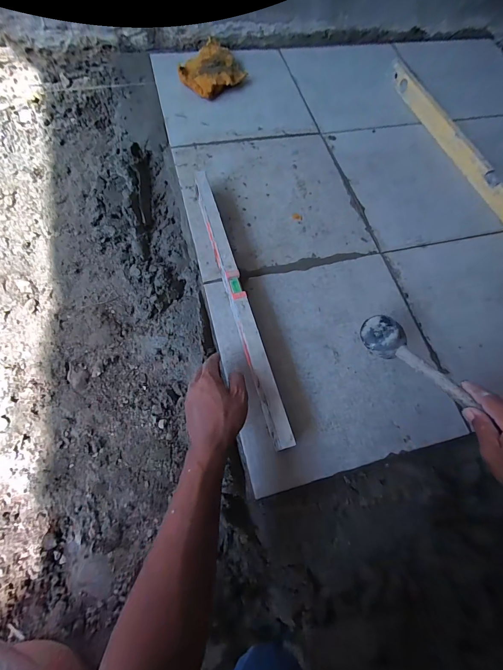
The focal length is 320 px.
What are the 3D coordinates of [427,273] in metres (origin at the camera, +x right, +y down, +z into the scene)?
(0.383, -0.133, 0.696)

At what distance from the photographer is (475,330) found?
65.0 cm

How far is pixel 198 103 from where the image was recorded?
86.1 cm

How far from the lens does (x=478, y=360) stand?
63.0 cm

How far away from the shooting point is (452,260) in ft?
2.338

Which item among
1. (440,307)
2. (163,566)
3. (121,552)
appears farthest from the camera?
(440,307)

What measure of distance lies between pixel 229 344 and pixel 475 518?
0.509 meters

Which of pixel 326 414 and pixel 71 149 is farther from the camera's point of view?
pixel 71 149

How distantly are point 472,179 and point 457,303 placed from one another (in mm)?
362

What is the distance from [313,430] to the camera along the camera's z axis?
1.772 ft

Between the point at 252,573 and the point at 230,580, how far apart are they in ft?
0.107

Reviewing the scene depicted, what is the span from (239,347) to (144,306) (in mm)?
213

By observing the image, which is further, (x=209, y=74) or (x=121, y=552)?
(x=209, y=74)

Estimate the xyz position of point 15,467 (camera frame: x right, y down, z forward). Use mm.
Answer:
(-383, 215, 519)

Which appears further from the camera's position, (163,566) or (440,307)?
(440,307)

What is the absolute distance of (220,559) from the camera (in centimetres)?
47.0

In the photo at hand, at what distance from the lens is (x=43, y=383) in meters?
0.584

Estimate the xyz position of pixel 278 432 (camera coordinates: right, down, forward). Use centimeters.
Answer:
(4.1, 14.6, 48.1)

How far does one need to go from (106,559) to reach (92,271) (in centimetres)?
53.3

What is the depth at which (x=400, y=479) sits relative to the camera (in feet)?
1.719

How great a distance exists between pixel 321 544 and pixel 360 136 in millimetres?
958

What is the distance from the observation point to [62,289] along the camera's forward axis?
68.0 centimetres

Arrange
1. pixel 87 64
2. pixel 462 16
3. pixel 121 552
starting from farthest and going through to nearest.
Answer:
pixel 462 16
pixel 87 64
pixel 121 552
